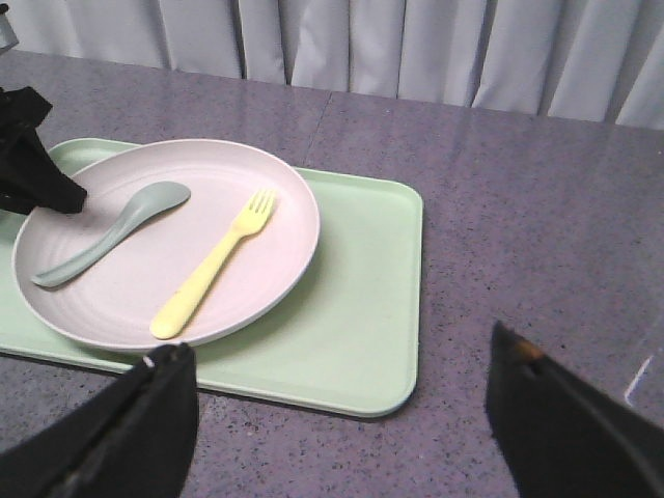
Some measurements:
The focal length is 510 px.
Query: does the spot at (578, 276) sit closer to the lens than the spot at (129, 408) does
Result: No
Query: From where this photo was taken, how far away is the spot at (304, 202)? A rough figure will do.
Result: About 449 millimetres
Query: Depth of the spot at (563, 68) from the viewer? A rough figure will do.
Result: About 660 millimetres
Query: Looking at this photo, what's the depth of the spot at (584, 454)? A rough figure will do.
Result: About 75 millimetres
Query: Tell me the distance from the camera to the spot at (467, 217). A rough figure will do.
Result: About 497 millimetres
